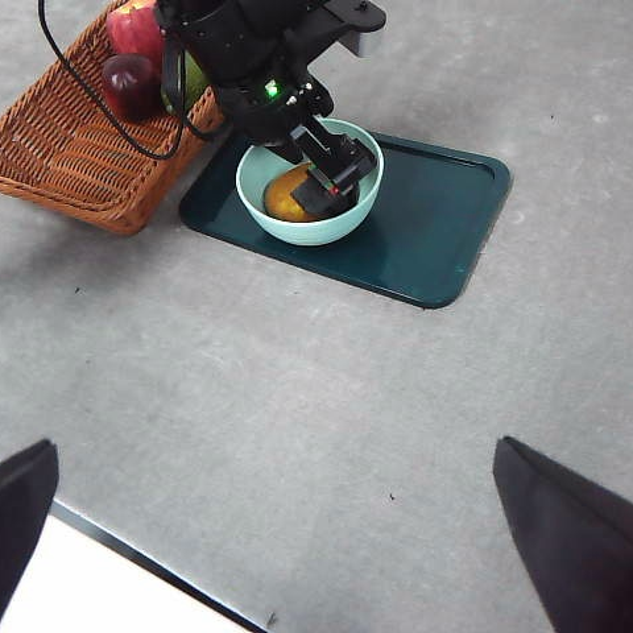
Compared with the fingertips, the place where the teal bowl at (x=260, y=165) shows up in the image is higher.
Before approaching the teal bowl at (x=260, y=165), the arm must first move 1.3 cm to the left and 0.8 cm up.
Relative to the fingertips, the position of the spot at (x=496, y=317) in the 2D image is higher.
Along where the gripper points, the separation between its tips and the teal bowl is 41.4 cm.
